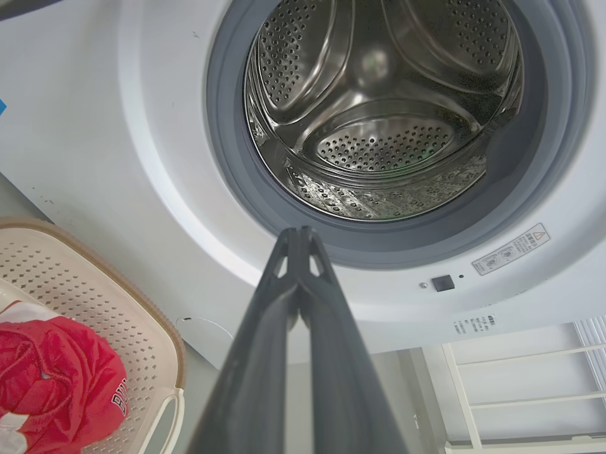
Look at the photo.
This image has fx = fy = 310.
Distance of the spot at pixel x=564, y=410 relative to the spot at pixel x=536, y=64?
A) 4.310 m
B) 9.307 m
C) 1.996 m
C
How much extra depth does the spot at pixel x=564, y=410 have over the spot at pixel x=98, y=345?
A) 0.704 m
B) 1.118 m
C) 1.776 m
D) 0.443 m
B
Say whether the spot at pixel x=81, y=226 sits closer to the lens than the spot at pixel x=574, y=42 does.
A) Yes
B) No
B
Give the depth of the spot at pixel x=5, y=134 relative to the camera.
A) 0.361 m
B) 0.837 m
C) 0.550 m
A
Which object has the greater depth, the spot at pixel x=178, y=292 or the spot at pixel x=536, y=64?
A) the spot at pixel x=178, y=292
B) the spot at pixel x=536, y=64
A
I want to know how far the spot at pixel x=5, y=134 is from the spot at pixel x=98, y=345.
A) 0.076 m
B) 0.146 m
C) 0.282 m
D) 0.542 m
C
